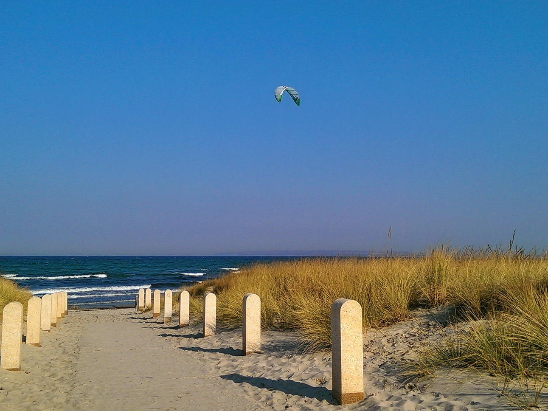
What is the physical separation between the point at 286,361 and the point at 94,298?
2813 centimetres

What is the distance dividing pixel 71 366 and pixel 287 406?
4.37 m

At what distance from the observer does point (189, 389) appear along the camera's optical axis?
6.04 m

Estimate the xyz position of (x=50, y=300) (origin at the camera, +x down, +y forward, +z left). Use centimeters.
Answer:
(235, 1108, 553)

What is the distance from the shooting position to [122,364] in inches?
307

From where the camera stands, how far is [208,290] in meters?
18.6

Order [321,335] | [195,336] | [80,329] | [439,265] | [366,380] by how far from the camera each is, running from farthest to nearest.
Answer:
1. [80,329]
2. [195,336]
3. [439,265]
4. [321,335]
5. [366,380]

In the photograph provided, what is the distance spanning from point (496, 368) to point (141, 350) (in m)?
6.84

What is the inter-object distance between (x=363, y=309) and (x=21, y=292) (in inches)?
450

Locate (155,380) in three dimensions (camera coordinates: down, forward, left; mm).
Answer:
(2501, 6528, 1689)

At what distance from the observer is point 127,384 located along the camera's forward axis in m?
6.33

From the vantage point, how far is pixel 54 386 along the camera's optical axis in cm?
618

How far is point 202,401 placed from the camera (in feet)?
18.0

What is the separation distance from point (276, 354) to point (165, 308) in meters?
8.11

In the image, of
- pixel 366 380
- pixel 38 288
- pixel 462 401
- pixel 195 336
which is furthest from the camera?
pixel 38 288

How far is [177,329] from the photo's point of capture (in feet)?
41.5

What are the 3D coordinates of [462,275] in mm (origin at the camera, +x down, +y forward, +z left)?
(1170, 8029, -3134)

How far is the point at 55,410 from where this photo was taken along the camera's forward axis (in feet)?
16.8

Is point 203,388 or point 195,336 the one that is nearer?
point 203,388

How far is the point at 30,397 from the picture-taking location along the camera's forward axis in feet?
18.2

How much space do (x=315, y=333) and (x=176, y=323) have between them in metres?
8.23

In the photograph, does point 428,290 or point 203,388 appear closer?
point 203,388

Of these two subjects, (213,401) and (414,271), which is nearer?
(213,401)
